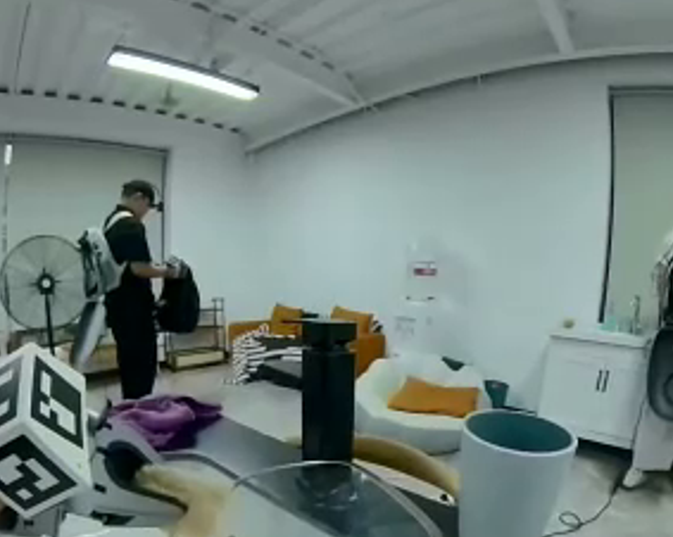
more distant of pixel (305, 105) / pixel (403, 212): pixel (305, 105)
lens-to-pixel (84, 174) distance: 3.8 meters
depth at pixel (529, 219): 2.5 meters
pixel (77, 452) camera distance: 0.2 meters
